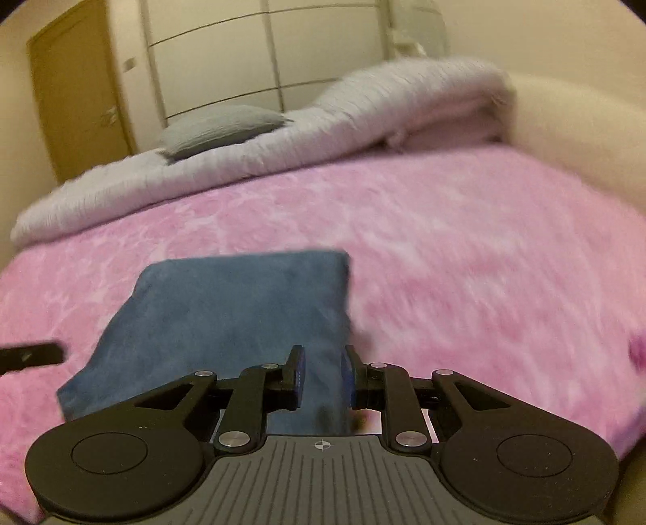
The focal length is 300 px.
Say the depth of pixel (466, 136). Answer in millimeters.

752 mm.

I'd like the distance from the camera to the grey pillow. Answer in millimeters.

750 mm.

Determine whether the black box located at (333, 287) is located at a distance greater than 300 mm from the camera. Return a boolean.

No black box in view.

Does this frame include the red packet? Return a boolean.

False

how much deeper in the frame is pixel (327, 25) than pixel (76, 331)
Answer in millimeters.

1145 mm.

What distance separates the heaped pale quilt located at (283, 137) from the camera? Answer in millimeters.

708 mm.

